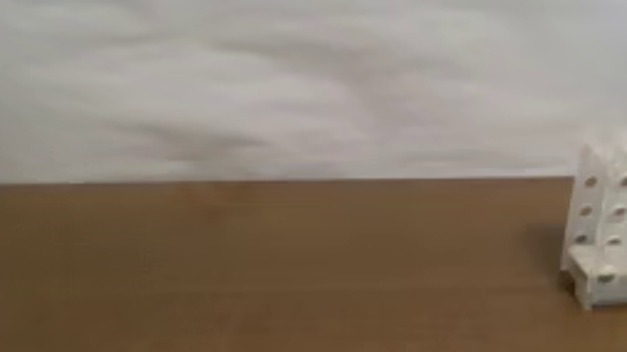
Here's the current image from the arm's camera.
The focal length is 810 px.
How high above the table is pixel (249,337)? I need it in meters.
0.000 m
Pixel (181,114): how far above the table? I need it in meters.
0.052 m
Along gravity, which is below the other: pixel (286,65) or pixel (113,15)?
Pixel (286,65)
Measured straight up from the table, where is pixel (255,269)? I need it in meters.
0.000 m
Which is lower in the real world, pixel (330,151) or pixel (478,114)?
Pixel (330,151)
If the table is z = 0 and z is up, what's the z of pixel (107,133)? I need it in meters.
0.038 m
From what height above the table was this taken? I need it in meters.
0.257 m
